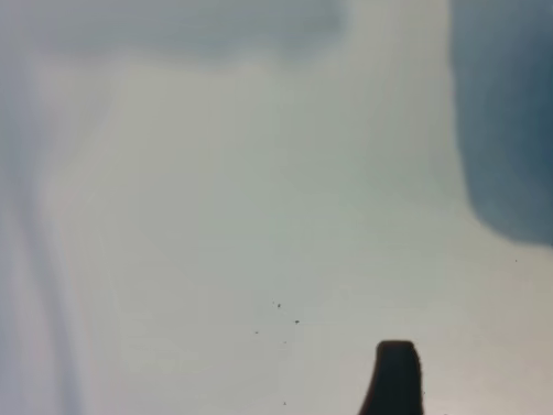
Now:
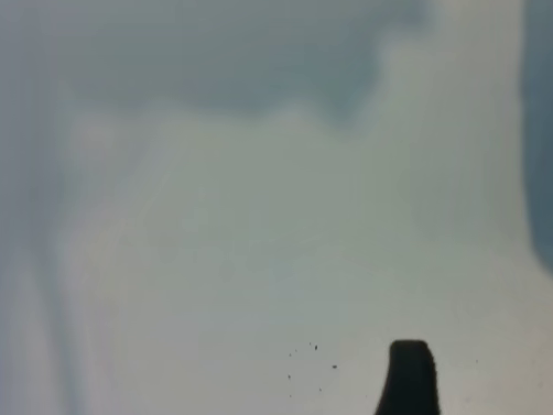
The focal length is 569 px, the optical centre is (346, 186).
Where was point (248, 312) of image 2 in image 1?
[217, 280]
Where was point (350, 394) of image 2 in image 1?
[314, 347]
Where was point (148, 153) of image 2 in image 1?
[114, 143]
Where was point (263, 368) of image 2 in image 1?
[234, 329]
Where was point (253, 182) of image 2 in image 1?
[213, 163]
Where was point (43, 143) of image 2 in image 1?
[17, 140]
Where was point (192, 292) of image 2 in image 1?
[164, 266]
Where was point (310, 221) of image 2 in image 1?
[267, 196]
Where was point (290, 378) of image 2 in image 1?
[259, 336]
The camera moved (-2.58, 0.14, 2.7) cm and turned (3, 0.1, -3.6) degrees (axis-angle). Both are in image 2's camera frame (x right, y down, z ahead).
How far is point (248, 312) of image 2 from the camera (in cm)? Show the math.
Same point in image 1: (217, 280)
Lens distortion: small
Corrected for the turn = (217, 280) rotated by (-3, -0.1, 3.6) degrees = (208, 302)
Disparity in x = 208 - 248 = -40 px
Pixels from centre = 208 - 346 = -138 px
Depth = (focal length * move right - pixels from centre * move ahead) / disparity = (569 * (-2.58) - (-138) * 2.7) / (-40) = (-1468.02 - (-372.6)) / (-40) = -1095.42 / (-40) = 27.4 cm
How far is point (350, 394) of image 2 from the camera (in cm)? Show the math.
Same point in image 1: (314, 347)
Lens distortion: small
Corrected for the turn = (314, 347) rotated by (-3, -0.1, 3.6) degrees = (301, 377)
Disparity in x = 301 - 350 = -49 px
Pixels from centre = 301 - 346 = -45 px
Depth = (focal length * move right - pixels from centre * move ahead) / disparity = (569 * (-2.58) - (-45) * 2.7) / (-49) = (-1468.02 - (-121.5)) / (-49) = -1346.52 / (-49) = 27.5 cm
